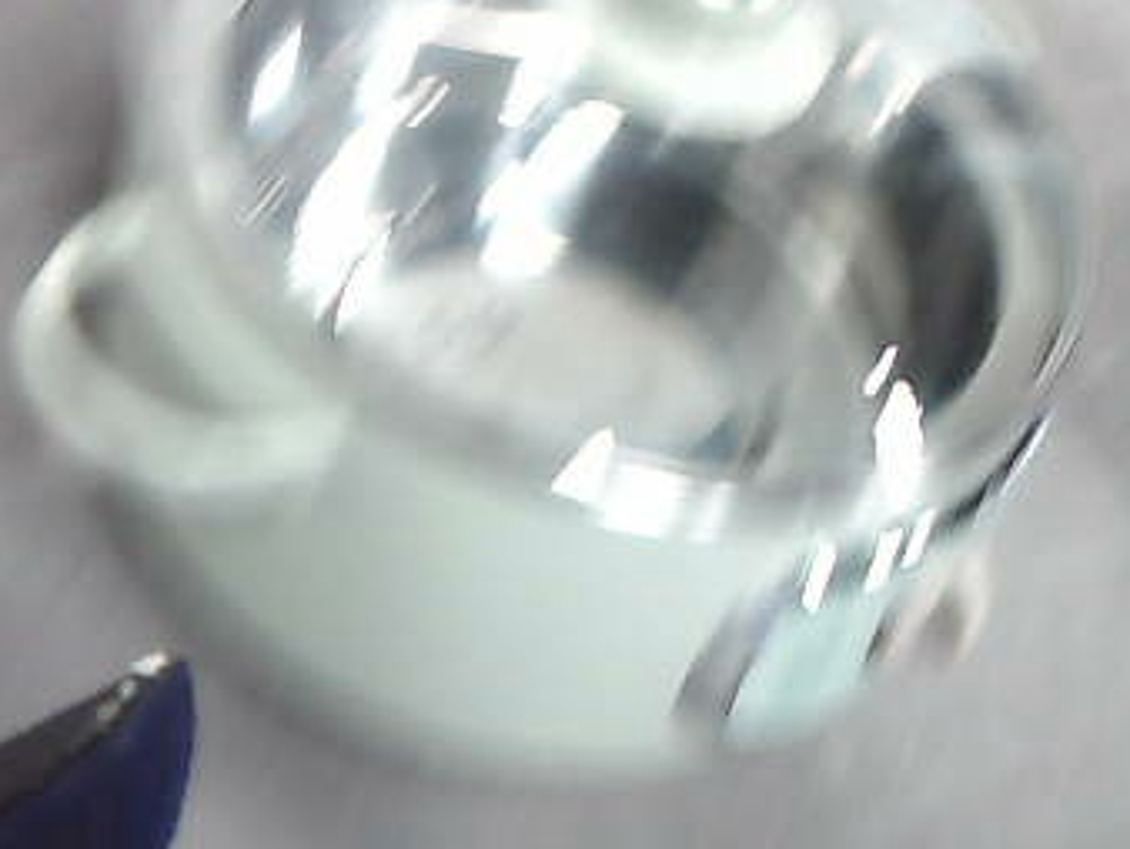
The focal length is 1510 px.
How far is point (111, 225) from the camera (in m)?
0.327
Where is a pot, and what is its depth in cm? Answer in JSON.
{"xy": [523, 499], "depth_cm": 29.8}
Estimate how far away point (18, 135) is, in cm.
49.3
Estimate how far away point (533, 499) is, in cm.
29.8
